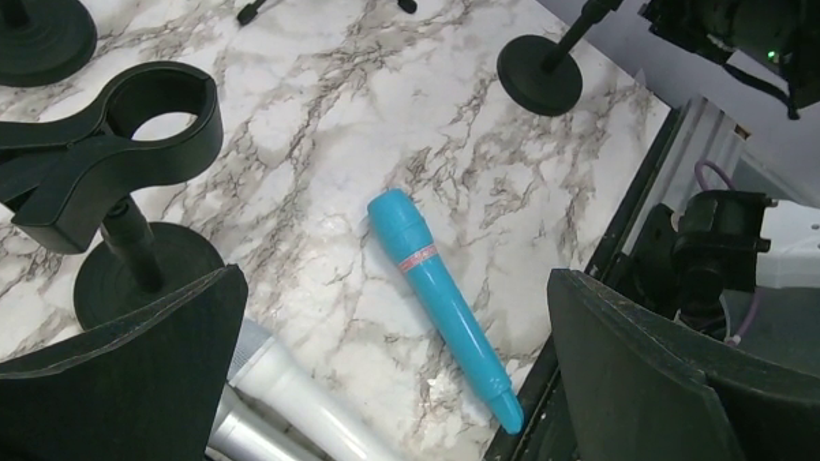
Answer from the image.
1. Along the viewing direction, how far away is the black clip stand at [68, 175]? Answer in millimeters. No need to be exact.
around 211 mm
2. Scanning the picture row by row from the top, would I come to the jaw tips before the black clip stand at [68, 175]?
no
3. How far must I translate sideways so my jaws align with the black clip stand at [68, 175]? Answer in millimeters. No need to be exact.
left: 135 mm
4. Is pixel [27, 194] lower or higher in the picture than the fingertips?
higher
